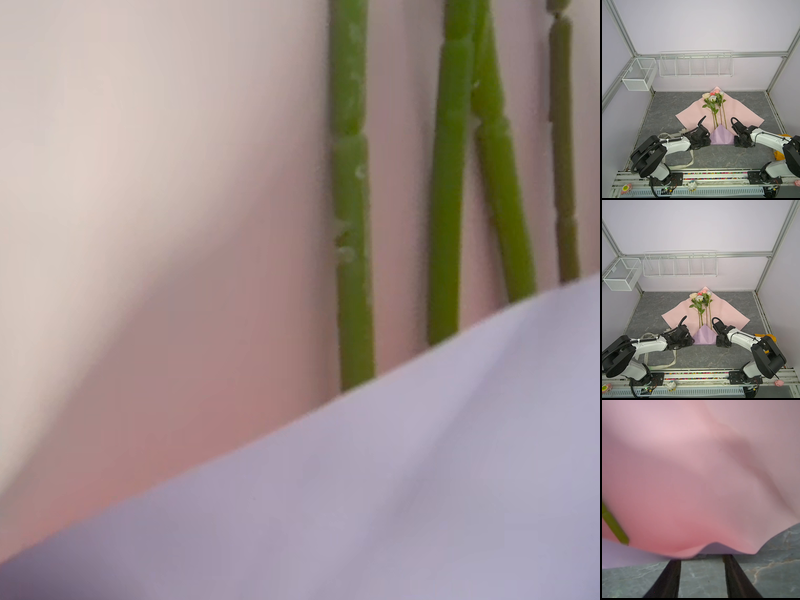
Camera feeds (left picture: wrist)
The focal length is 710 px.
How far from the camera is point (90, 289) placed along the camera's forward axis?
0.305ft

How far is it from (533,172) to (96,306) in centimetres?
10.6

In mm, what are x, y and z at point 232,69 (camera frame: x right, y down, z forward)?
(-11, -31, 110)

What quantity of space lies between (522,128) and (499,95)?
0.043 ft

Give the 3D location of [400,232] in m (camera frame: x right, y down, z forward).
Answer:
(0.016, -0.010, 0.141)

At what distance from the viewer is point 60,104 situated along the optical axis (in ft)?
0.29

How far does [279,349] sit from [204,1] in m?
0.05

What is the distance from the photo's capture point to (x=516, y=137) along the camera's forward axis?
0.539ft

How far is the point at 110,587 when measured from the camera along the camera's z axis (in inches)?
3.76

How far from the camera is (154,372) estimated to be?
0.10 metres

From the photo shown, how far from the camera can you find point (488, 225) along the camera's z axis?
0.523 feet

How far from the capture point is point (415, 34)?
0.14 m

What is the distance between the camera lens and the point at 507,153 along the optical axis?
6.20 inches

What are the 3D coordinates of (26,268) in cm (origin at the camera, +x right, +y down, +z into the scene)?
(-3.4, -0.4, 8.6)

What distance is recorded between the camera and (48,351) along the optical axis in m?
0.09
